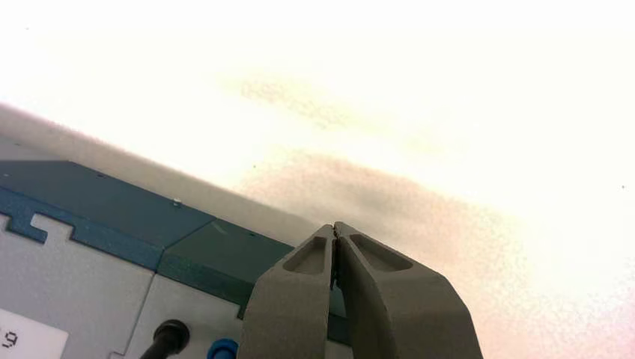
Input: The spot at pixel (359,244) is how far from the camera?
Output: around 111 mm
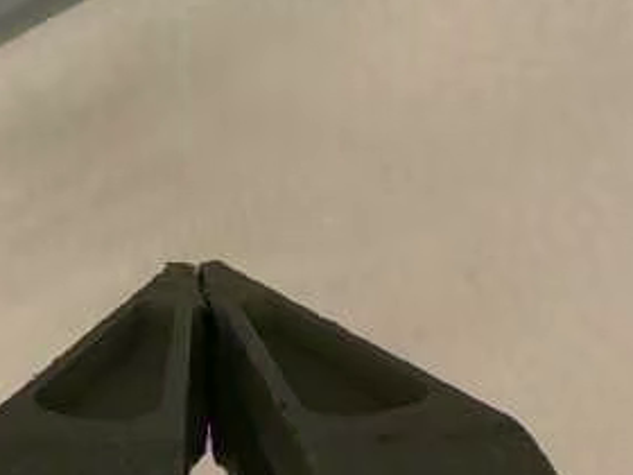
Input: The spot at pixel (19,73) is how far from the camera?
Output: around 230 mm
